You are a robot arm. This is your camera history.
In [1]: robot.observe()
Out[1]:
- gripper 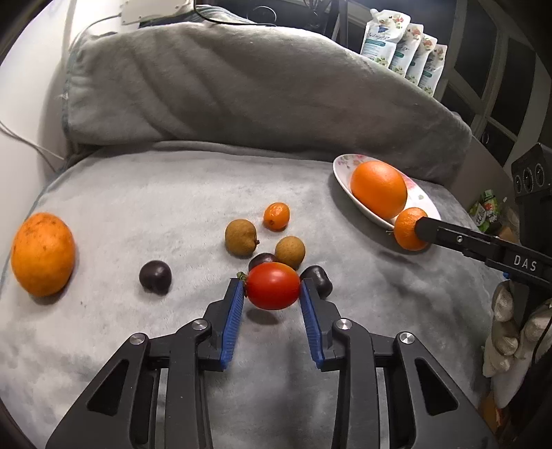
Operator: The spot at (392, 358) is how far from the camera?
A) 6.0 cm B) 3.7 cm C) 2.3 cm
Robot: A
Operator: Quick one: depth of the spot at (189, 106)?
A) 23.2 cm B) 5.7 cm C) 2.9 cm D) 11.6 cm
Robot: A
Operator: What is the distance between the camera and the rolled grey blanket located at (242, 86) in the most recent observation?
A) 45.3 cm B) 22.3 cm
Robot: B
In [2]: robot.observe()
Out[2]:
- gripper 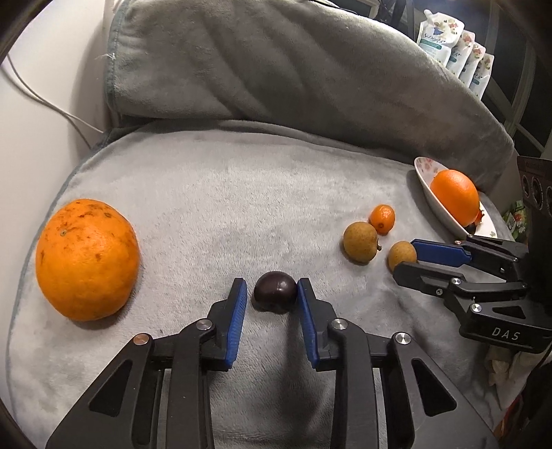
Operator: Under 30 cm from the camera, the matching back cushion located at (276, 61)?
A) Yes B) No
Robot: A
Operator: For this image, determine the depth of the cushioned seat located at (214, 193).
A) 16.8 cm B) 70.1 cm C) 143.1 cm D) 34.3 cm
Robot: A
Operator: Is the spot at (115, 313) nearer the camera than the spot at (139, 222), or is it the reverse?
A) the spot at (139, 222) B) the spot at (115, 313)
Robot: B
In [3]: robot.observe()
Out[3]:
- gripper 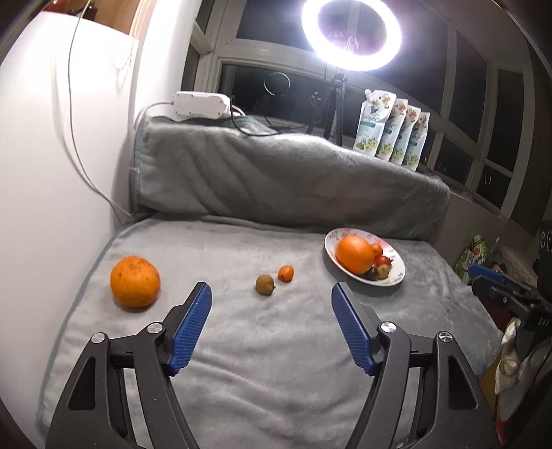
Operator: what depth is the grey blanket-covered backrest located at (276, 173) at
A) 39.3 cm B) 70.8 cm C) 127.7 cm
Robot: A
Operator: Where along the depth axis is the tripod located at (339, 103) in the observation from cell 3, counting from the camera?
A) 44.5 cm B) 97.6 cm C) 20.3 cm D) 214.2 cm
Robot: A
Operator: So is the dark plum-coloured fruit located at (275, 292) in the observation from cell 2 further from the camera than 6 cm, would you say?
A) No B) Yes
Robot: B
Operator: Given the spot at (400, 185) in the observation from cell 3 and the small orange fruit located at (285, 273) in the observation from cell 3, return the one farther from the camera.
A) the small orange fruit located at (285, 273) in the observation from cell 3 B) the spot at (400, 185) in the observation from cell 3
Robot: B
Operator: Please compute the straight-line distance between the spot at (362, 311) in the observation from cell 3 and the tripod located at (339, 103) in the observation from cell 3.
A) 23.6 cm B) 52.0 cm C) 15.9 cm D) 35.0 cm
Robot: B
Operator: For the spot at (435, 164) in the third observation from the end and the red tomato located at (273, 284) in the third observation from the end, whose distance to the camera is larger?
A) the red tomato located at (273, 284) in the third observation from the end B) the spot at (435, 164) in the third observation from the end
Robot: B
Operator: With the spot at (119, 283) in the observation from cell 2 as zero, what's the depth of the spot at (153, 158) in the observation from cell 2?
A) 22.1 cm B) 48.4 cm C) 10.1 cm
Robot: C
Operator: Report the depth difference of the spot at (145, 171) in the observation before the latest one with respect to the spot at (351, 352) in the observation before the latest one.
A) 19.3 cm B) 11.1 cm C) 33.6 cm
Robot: B
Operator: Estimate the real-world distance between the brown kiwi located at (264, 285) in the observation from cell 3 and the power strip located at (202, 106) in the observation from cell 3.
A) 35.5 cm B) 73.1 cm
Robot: A
